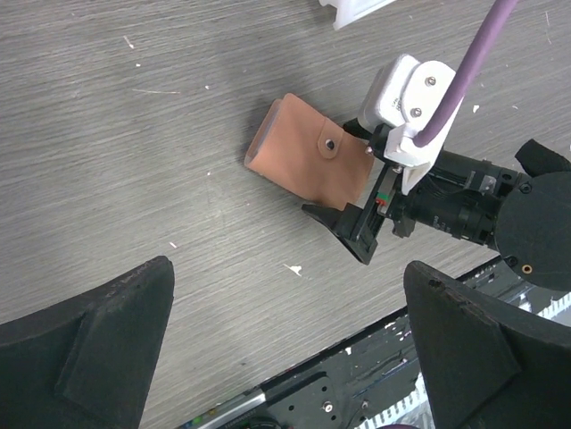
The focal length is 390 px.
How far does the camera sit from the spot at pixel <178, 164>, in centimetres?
32.9 cm
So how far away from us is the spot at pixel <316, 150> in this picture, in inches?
13.0 in
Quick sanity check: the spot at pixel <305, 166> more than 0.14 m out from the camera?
yep
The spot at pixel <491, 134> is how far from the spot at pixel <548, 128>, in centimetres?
10.3 cm
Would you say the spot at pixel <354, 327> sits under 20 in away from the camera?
yep
